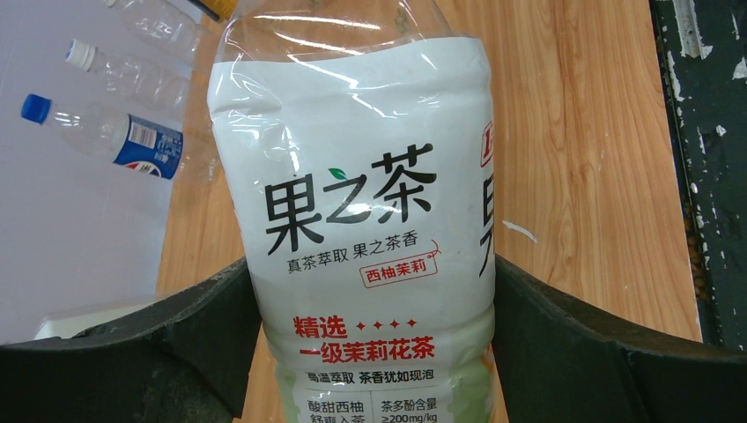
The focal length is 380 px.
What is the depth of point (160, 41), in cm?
51.8
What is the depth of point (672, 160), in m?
0.27
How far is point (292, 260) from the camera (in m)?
0.11
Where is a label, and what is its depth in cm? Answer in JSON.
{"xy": [149, 156], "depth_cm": 51.3}
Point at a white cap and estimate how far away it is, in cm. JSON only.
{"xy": [81, 53], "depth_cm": 45.1}
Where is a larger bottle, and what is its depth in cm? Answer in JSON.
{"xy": [351, 101], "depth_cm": 9.3}
